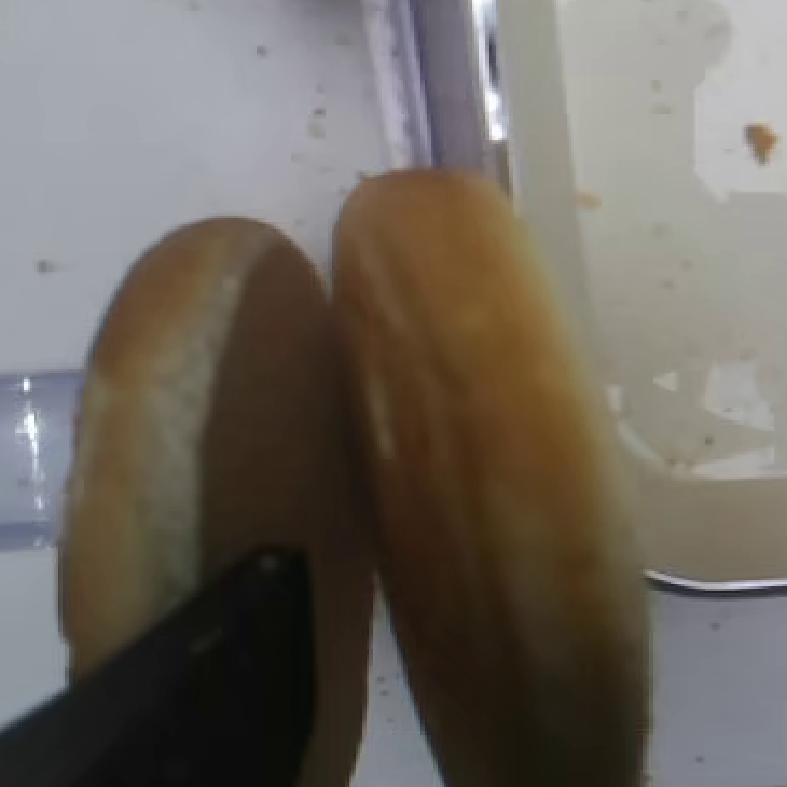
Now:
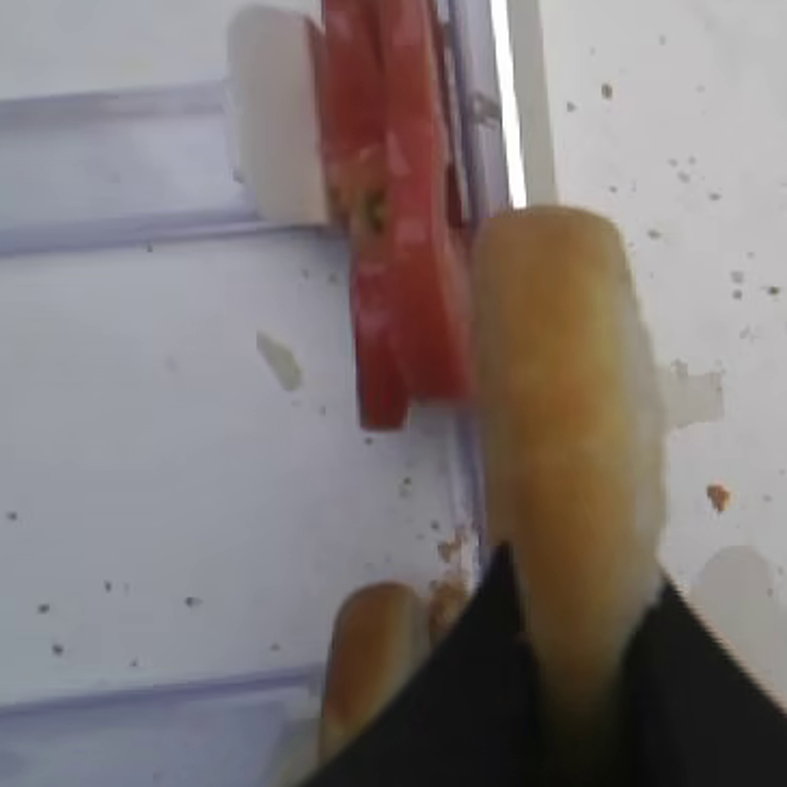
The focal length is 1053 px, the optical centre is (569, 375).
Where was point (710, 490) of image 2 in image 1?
[750, 132]
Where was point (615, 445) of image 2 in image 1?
moved
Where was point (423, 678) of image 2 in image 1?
on the gripper
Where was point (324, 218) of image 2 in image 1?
out of view
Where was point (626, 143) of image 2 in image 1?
out of view
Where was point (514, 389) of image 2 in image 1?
moved
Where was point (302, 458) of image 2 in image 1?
[173, 72]
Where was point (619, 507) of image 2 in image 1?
moved
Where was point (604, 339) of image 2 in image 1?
moved
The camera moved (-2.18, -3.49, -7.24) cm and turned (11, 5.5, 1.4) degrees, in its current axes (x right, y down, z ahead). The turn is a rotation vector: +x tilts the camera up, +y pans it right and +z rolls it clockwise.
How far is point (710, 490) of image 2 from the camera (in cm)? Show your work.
In image 1: (750, 132)
Lens distortion: small
With the camera's turn undone = (750, 132) rotated by (-11, -5.5, -1.4) degrees = (640, 337)
Disparity in y = 337 - 490 = -153 px
Pixels from centre = 337 - 375 = -38 px
Depth = (focal length · move down - pixels from centre · move ahead) / disparity = (1053 · (-3.49) - (-38) · (-7.24)) / (-153) = (-3674.97 - 275.12) / (-153) = -3950.09 / (-153) = 25.8 cm
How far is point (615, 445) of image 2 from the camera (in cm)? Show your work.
In image 1: it moved, so can't triangulate
Depth ≈ 9.9 cm
